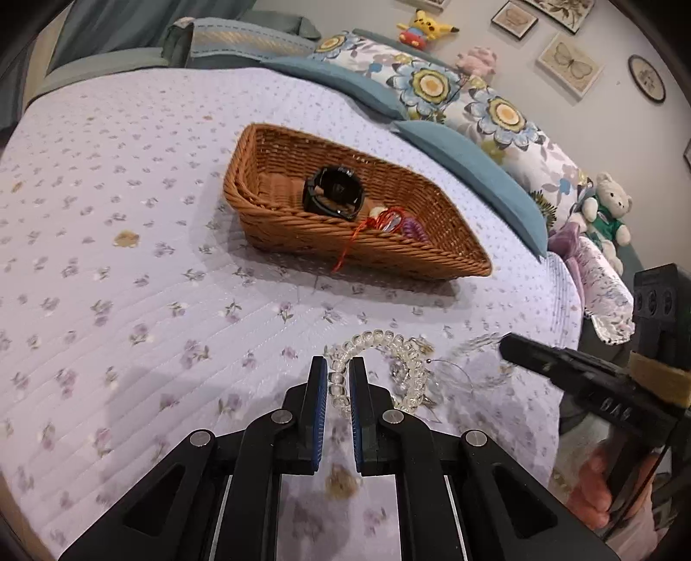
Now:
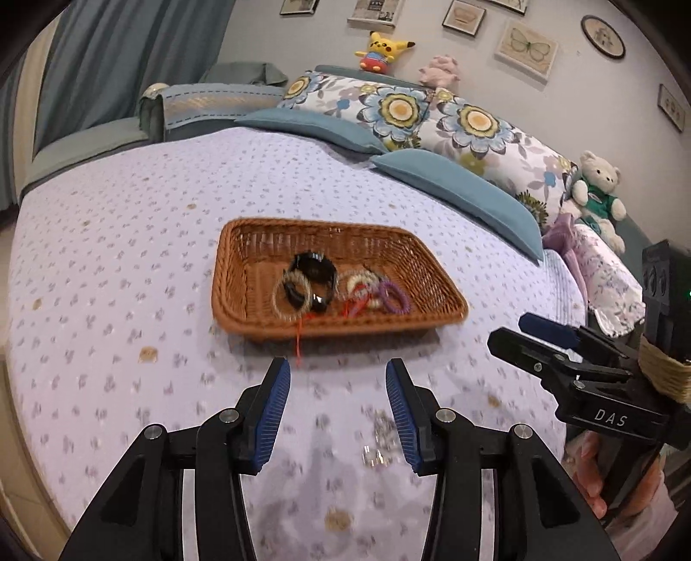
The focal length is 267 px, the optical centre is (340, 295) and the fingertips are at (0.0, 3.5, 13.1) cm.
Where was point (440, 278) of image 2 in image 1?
[464, 231]
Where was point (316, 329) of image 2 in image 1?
[342, 232]
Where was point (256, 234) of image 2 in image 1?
[279, 144]
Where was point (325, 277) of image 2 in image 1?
[347, 198]
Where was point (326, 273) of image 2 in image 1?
[351, 194]
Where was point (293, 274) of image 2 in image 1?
[315, 185]
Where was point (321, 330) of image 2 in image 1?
[347, 235]
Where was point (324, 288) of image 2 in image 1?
[345, 209]
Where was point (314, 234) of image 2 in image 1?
[340, 159]
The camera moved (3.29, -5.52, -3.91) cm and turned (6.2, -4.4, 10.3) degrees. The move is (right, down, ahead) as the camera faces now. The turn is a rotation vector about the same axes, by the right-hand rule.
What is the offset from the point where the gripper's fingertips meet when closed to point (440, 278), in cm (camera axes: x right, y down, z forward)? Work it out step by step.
In image 1: (464, 231)
Lens distortion: too large to triangulate
Depth ~ 34.6 cm
Right of the camera ~ 13.7 cm
Down from the camera ~ -2.3 cm
Offset = (right, down, depth) - fingertips = (13.7, -2.3, 34.6) - (0.0, 3.5, 13.1) = (13.7, -5.8, 21.5) cm
Between the fingers? no
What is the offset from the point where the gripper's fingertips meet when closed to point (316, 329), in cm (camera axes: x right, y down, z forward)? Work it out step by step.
In image 1: (342, 232)
Lens distortion: small
Without the rotation = (342, 232) rotated by (-6.2, 4.4, -10.3) degrees = (354, 260)
Shift in y = 260 - 329 = -69 px
Pixels from centre = 260 - 295 = -35 px
Depth = (focal length * move down - pixels from centre * move ahead) / shift = (267 * (-5.52) - (-35) * (-3.91)) / (-69) = (-1473.84 - 136.85) / (-69) = -1610.69 / (-69) = 23.3 cm
Right of the camera = (x - centre x) * depth / focal length = (316 - 340) * 23.3 / 267 = -2.1 cm
Down from the camera = (y - centre y) * depth / focal length = (329 - 295) * 23.3 / 267 = 3.0 cm
Offset = (right, down, depth) - fingertips = (-2.1, 3.0, 23.3) - (0.0, 3.5, 13.1) = (-2.1, -0.5, 10.2) cm
Between the fingers? no
